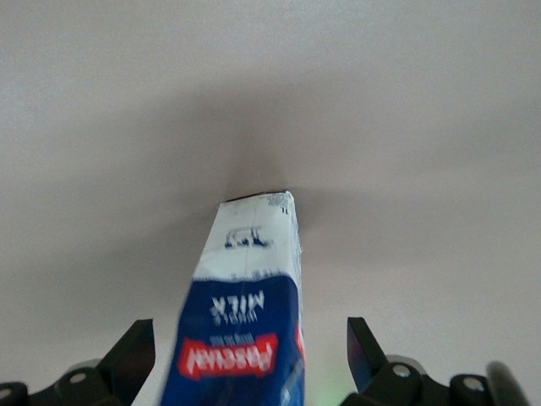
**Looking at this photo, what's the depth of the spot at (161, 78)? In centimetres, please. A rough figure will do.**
26

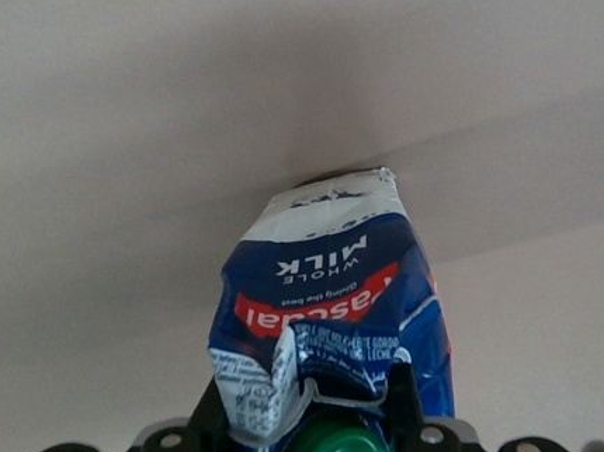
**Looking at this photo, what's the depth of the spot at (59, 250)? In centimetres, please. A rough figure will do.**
36

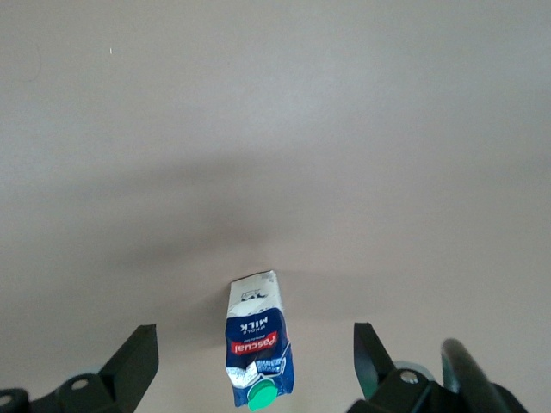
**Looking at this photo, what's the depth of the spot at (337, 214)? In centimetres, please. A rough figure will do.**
52

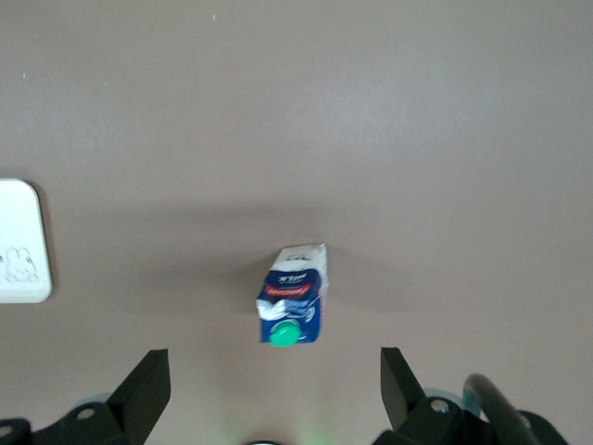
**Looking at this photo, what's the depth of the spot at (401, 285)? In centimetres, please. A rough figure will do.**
60

